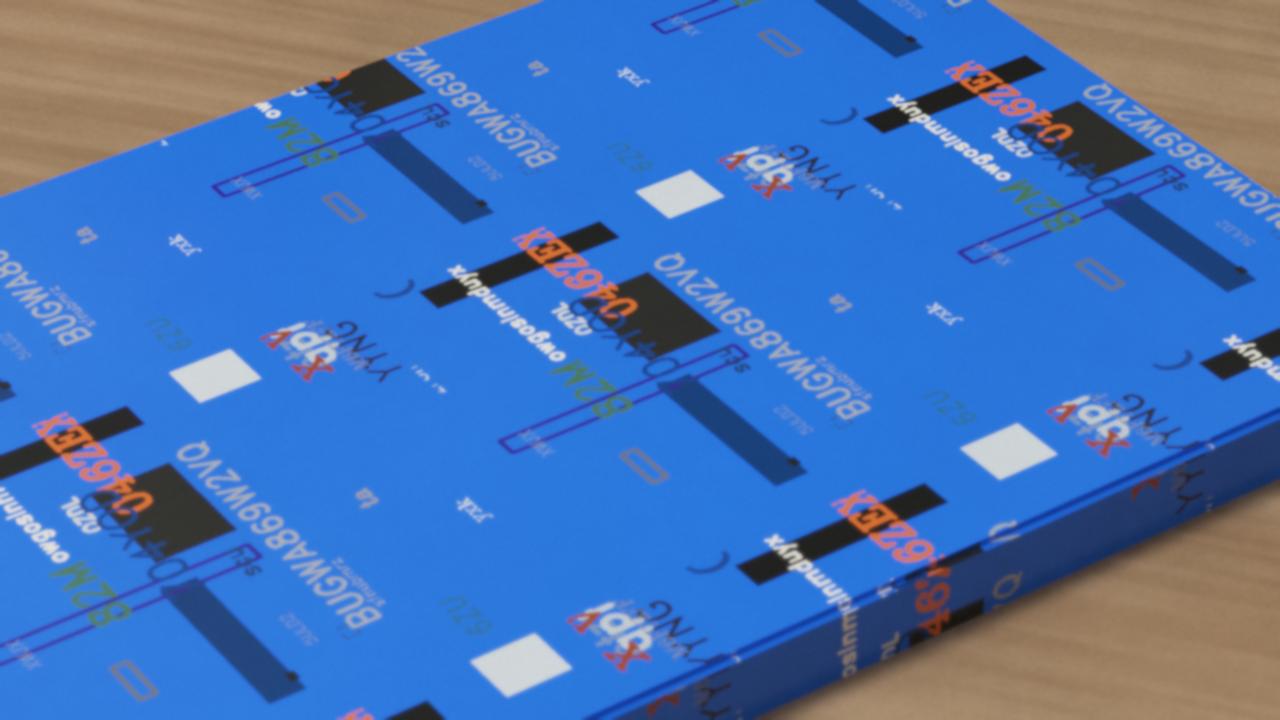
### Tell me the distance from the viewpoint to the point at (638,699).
The camera is 21.5 in from the point at (638,699).

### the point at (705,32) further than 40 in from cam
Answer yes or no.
No

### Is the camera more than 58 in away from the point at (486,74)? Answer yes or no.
No

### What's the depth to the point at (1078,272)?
The camera is 24.2 in from the point at (1078,272).

